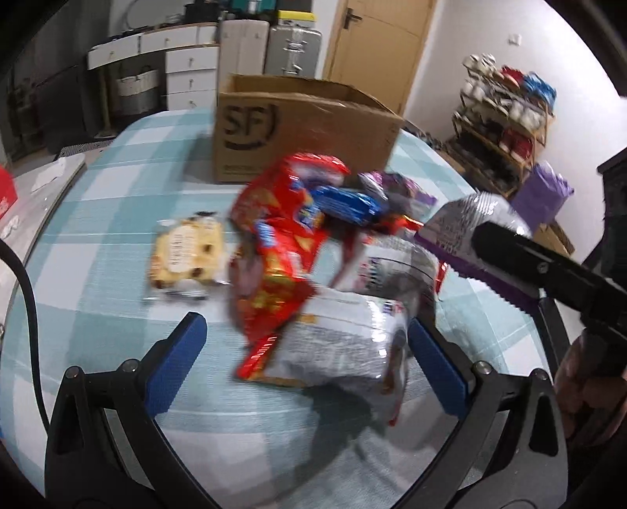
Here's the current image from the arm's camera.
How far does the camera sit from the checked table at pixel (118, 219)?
23 centimeters
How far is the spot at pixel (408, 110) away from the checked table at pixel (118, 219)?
302 centimeters
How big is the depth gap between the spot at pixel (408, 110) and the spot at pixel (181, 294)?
215 centimeters
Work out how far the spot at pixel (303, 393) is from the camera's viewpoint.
16 centimeters
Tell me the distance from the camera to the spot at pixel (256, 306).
17 centimeters
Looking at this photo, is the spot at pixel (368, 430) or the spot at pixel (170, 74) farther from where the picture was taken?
the spot at pixel (170, 74)
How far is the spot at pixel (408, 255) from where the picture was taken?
21 centimeters
